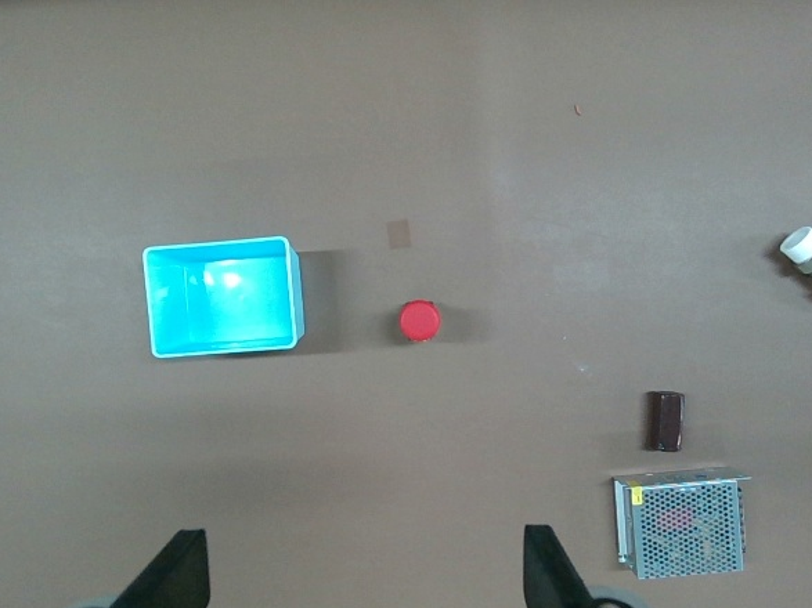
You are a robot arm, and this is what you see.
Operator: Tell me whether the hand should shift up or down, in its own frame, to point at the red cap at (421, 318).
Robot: Move up.
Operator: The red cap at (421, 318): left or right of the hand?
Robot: Right, that's it.
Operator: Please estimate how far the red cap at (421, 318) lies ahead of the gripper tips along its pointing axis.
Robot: Looks like 350 mm.
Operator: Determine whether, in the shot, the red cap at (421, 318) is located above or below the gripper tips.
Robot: In the shot, the red cap at (421, 318) is above the gripper tips.
